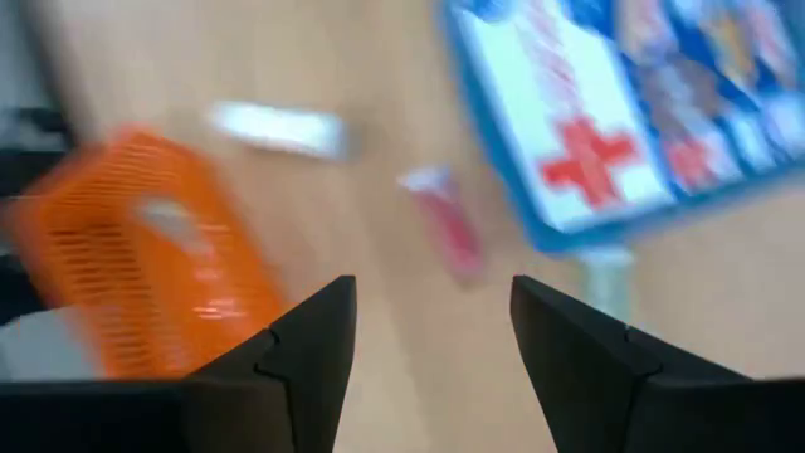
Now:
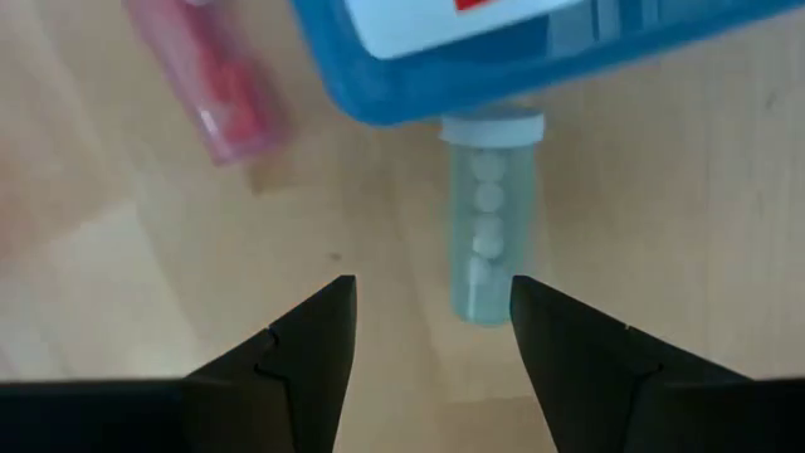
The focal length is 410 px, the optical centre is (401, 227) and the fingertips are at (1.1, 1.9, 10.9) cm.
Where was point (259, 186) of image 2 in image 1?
[467, 289]
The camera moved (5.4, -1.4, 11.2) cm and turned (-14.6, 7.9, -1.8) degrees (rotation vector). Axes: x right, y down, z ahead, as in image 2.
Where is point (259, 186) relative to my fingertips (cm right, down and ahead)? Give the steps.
Same point in image 1: (467, 289)
Lens distortion: small
Without the rotation = (467, 289) rotated by (14.6, -7.9, 1.8) degrees = (409, 185)
Disparity in x = 409 - 259 = 150 px
Pixels from centre = 409 - 401 = 8 px
Depth = (focal length * move right - pixels from centre * move ahead) / disparity = (410 * 5.4 - 8 * 11.2) / 150 = (2214 - 89.6) / 150 = 2124.4 / 150 = 14.2 cm
Right of the camera = (x - centre x) * depth / focal length = (259 - 401) * 14.2 / 410 = -4.9 cm
Down from the camera = (y - centre y) * depth / focal length = (186 - 227) * 14.2 / 410 = -1.4 cm
From the fingertips = (right, down, depth) - fingertips = (-4.9, -1.4, 14.2) - (1.1, 1.9, 10.9) = (-6.0, -3.3, 3.3) cm
Between the fingers? no
